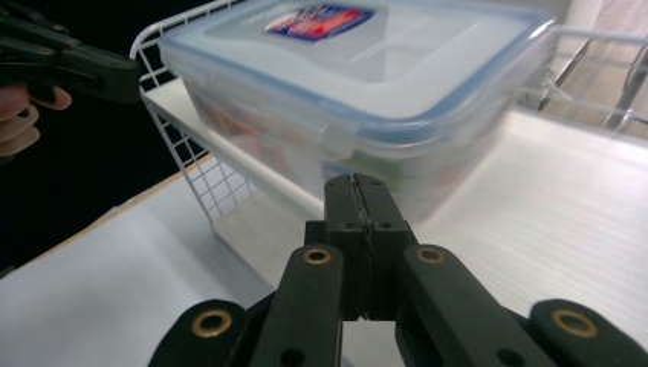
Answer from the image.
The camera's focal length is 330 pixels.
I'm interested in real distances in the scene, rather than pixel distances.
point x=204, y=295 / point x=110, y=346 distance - 10.4 cm
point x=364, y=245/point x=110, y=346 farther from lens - point x=110, y=346
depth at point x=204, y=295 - 37.7 cm
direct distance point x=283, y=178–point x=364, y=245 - 12.3 cm
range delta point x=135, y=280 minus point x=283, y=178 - 20.9 cm
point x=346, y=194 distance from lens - 9.5 cm
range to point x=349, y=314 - 8.0 cm
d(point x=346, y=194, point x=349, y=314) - 3.2 cm
